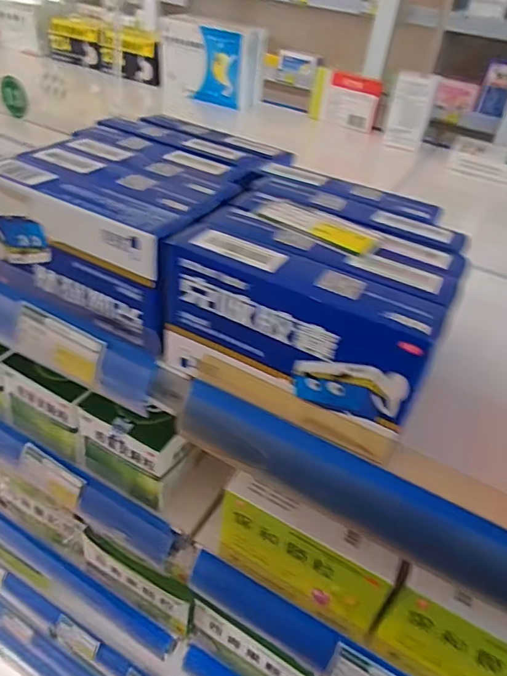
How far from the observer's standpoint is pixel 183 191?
12.00 inches

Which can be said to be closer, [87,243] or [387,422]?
[387,422]

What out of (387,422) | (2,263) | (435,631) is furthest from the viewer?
(2,263)

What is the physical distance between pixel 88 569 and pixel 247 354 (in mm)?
437

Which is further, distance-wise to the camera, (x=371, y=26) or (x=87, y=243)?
(x=371, y=26)

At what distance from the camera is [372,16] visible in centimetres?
142.6

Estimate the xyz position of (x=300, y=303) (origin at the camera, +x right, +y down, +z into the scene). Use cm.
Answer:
(2.2, -1.6, 22.8)

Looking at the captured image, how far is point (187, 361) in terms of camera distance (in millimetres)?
288

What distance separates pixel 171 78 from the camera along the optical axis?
82.3 cm

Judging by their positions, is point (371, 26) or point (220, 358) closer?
point (220, 358)

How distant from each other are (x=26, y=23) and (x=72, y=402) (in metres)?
0.91

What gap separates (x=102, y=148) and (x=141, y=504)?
280mm

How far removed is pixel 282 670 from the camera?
1.486 feet

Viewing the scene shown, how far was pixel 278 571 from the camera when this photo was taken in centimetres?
35.3

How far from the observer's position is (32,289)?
1.061 ft

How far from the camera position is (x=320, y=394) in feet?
0.81

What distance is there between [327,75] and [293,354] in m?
0.65

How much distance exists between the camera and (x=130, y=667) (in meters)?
0.67

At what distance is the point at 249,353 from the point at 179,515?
0.22 metres

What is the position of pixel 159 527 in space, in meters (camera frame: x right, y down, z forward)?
(-0.077, 0.156, 0.404)

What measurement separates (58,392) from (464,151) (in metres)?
0.59

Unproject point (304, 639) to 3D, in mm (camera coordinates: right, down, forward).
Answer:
(38, 225, 367)

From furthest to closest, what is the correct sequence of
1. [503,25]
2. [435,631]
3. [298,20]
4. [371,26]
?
[298,20] → [371,26] → [503,25] → [435,631]
